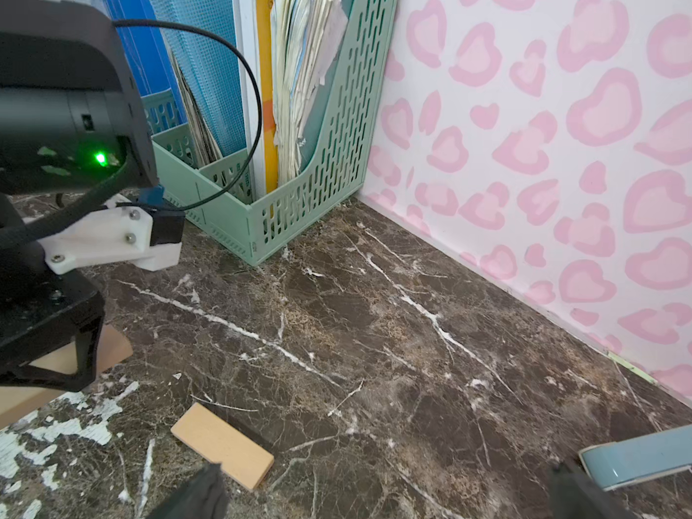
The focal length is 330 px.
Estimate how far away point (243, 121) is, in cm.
41.7
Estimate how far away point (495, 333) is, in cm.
45.6
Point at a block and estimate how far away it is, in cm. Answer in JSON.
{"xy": [201, 429], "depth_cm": 29.6}
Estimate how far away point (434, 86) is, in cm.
44.4
